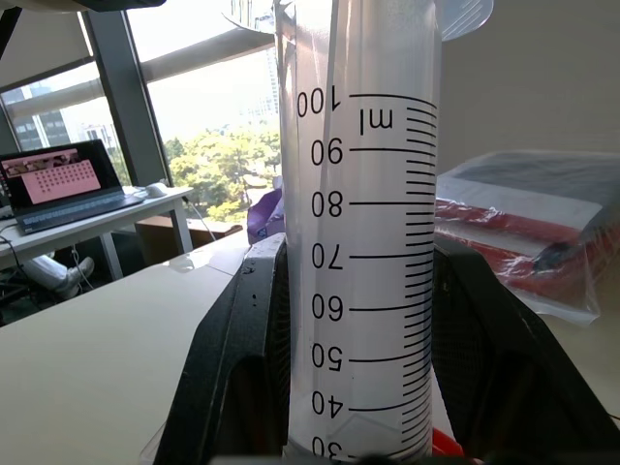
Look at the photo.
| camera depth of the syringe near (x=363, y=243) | 70 millimeters |
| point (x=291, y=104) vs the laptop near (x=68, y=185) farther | the laptop near (x=68, y=185) |
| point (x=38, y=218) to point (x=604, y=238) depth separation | 739 millimeters |
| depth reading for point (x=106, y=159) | 1203 millimeters |
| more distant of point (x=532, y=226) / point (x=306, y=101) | point (x=532, y=226) |
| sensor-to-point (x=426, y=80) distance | 70 millimeters |
